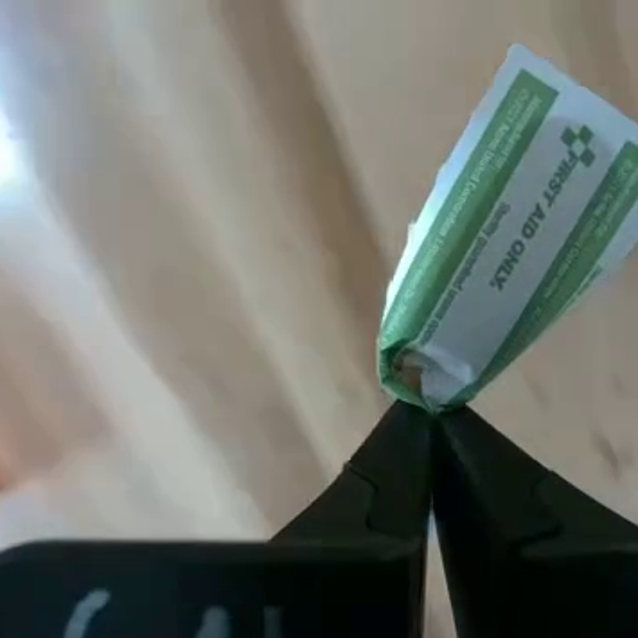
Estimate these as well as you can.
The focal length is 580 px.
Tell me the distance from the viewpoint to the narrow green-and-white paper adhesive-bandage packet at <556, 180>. Estimated at 8.0 cm.
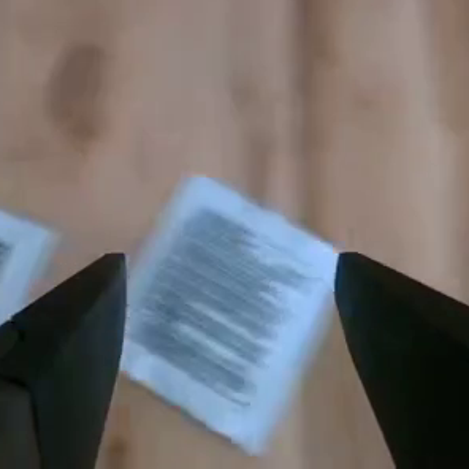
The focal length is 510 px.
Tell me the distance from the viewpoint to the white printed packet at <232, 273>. Estimated at 14.2 cm.
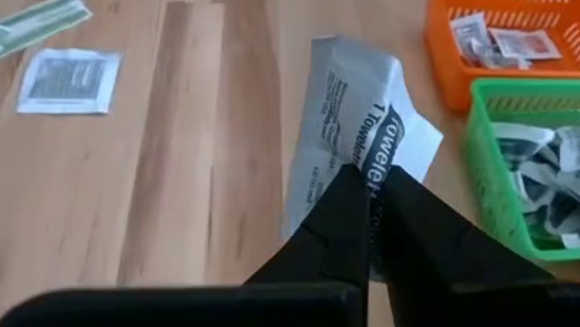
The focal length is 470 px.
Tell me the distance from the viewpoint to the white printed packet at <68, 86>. Estimated at 30.3 cm.
